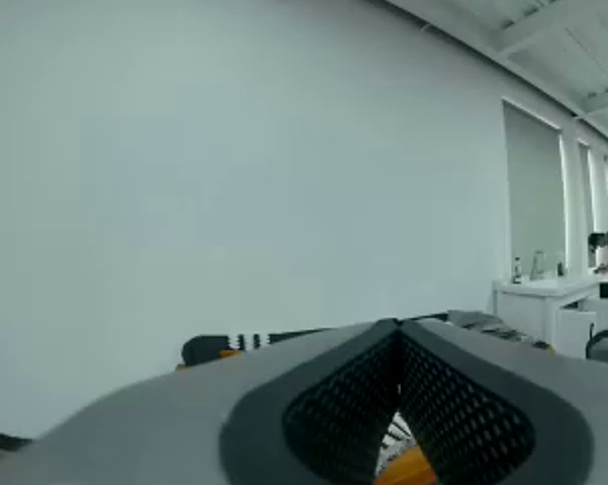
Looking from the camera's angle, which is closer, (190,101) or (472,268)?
(190,101)

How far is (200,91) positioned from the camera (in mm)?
1333

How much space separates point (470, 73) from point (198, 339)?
2.520 metres

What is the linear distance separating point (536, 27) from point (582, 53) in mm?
861

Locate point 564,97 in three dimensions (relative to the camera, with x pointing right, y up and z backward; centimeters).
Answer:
(268.7, 147.1, -216.1)

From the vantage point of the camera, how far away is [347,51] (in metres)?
1.565

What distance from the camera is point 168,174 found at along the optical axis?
1.307 metres

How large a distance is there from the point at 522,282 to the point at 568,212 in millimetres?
1707

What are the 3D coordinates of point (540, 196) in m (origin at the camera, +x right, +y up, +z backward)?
(2.290, 0.377, -2.366)

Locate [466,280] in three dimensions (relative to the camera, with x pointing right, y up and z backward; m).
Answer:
(1.049, -0.293, -1.850)

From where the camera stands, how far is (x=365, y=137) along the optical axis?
1.608 meters

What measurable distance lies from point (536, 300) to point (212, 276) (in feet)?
6.181

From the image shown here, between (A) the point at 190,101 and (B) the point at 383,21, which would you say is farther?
(B) the point at 383,21

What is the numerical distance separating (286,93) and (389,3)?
1136 millimetres

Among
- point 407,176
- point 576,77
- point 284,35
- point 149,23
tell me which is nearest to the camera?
point 149,23

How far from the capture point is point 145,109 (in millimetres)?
1262

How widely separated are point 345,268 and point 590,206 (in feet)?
11.953

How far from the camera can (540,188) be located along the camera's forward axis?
237.3cm

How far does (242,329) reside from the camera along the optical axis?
1416 mm

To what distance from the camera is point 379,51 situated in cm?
163.4

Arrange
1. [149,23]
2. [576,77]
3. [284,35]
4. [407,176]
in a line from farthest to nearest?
[576,77], [407,176], [284,35], [149,23]

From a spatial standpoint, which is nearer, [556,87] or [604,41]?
[604,41]

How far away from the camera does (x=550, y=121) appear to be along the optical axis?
92.51 inches
